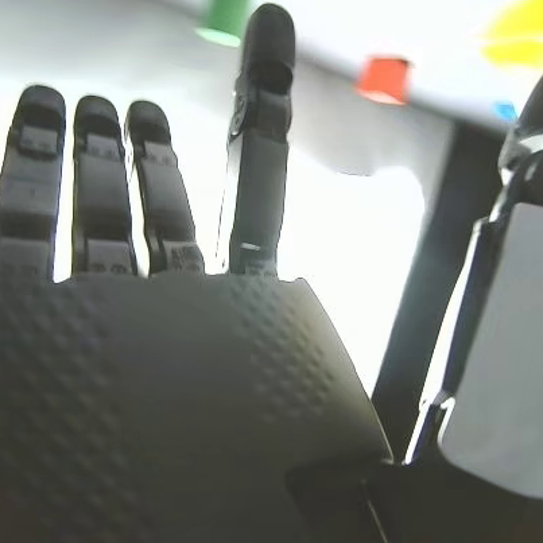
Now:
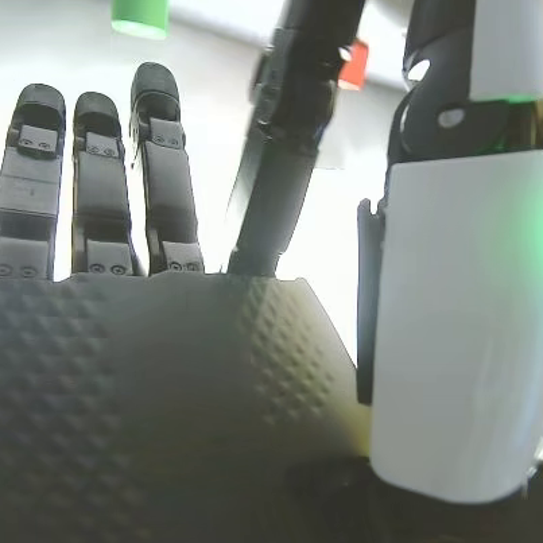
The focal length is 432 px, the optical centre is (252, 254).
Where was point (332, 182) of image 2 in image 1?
[365, 193]
